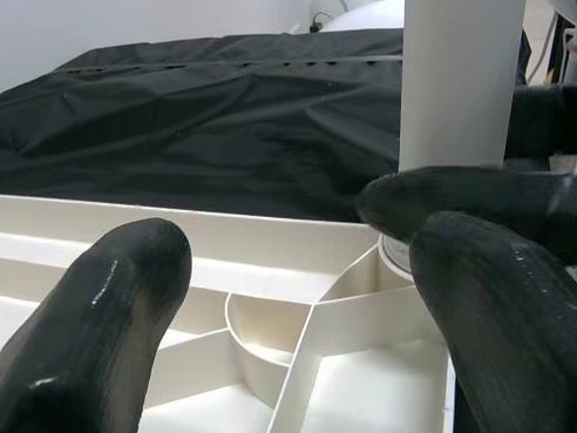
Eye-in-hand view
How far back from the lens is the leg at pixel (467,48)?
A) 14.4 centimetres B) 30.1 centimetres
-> A
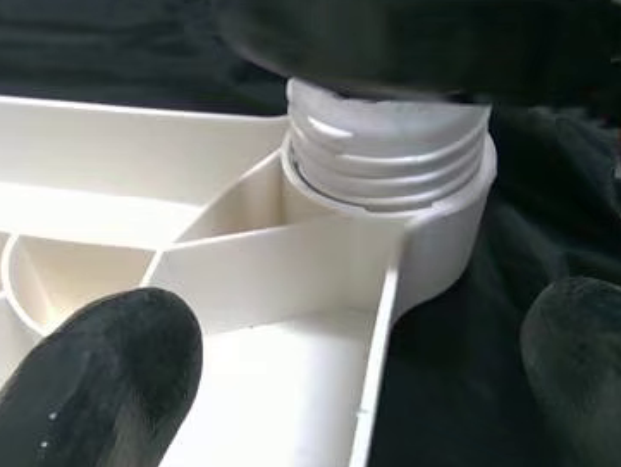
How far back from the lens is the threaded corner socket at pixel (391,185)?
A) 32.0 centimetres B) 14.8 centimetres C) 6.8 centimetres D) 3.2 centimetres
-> B
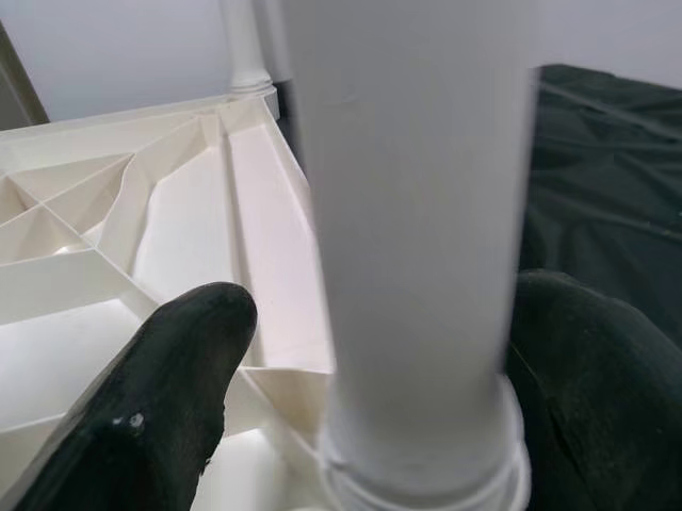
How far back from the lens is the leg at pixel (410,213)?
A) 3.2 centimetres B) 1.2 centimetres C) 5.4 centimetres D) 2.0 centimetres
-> C
